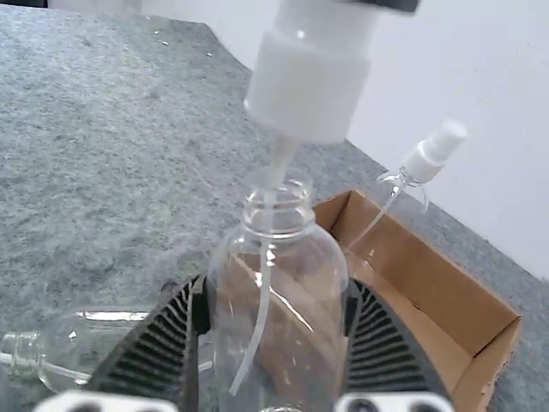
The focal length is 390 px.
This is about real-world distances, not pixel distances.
Please estimate how far the point at x=201, y=196 lies from the point at x=481, y=52. -> 0.322 meters.
I need to know if the point at x=370, y=166 is closer than 0.29 meters to the camera. -> No.
What depth does the camera see the point at x=129, y=254 at? -> 0.266 meters.
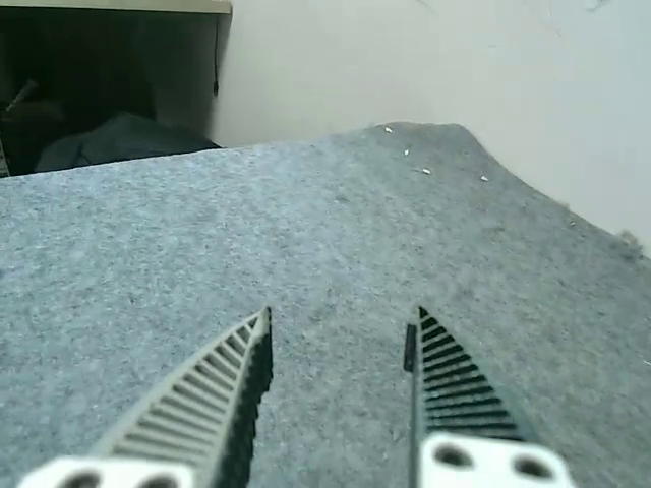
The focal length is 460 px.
Please estimate how far the point at x=636, y=451 lies from the wall at x=458, y=72. -> 0.408 meters.
I need to know if the wall at x=458, y=72 is closer than 0.24 meters to the camera. -> No.
What depth does the camera see the point at x=575, y=343 at? -> 0.295 meters.
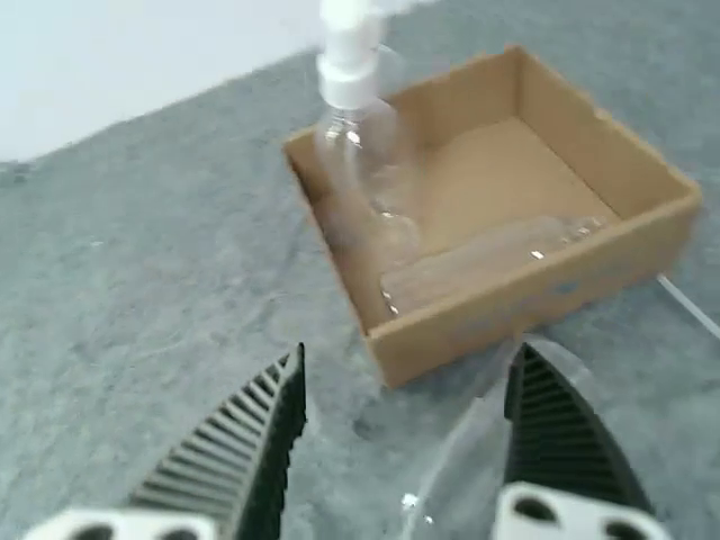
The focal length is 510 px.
Please estimate how far the point at x=523, y=475 lies from the point at x=63, y=65. -> 0.524 meters.
I need to know if the point at x=110, y=207 is closer than 0.17 meters to the camera. -> No.
What depth does the camera see the uncapped bottle at x=467, y=451 at? -> 0.238 meters.
